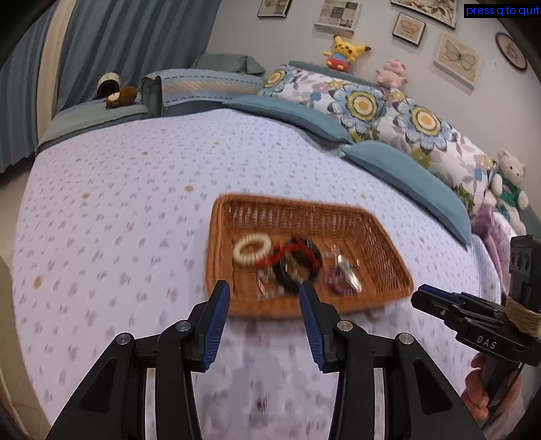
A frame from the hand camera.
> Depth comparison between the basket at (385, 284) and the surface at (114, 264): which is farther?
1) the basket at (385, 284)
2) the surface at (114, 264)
1
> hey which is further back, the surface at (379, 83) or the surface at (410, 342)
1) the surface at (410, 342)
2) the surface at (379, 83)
2
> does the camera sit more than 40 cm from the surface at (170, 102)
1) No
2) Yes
2
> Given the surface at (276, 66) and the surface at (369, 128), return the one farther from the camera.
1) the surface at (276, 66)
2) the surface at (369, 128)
1
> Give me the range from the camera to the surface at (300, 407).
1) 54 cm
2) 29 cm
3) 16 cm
3
